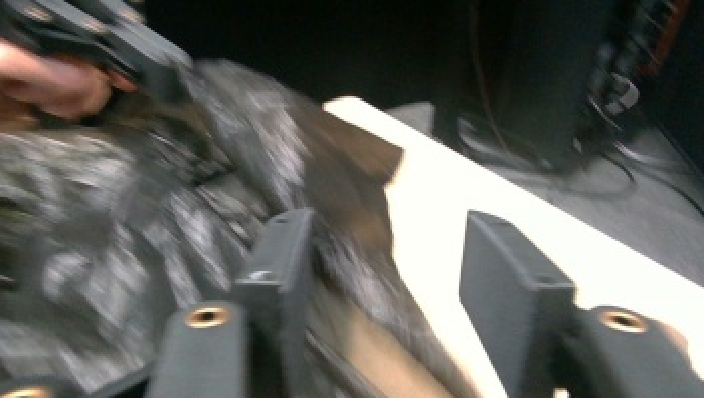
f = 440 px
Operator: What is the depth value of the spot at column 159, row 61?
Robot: 0.20 metres
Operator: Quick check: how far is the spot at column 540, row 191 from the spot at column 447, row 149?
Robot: 1.17 metres
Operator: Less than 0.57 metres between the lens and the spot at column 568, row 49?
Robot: No
